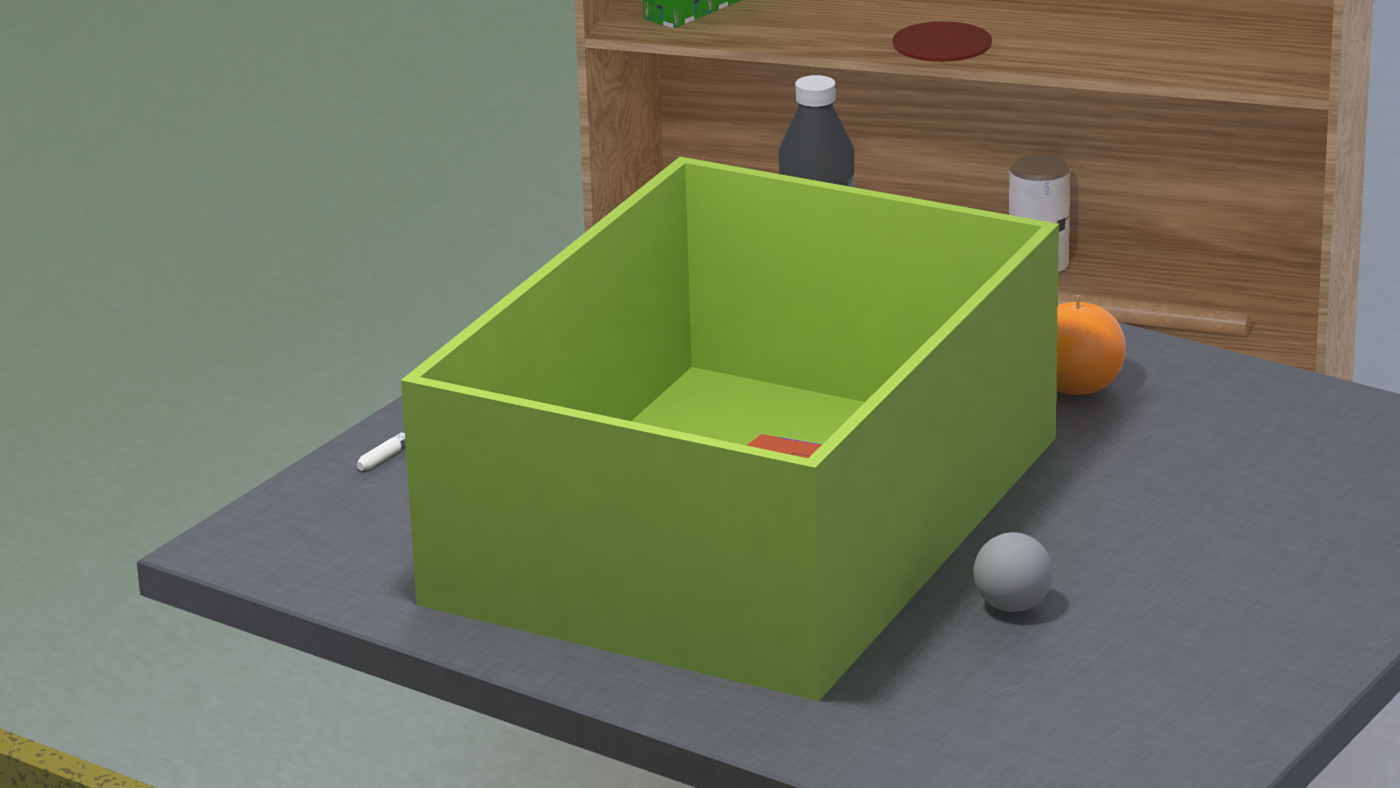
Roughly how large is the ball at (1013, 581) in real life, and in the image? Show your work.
Physical size ≈ 5.1 cm
Edge pixels: (1013, 533), (1013, 611)
Apparent size = 611 - 533 = 78 px
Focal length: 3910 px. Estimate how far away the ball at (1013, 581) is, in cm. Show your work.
Distance = focal length × physical size / apparent size = 3910 × 5.1 / 78 = 255.7 cm
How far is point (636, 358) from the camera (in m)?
2.851
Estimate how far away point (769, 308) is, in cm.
288.4
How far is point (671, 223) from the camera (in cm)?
286.2
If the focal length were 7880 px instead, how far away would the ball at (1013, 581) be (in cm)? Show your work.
Distance = focal length × physical size / apparent size = 7880 × 5.1 / 78 = 515.2 cm
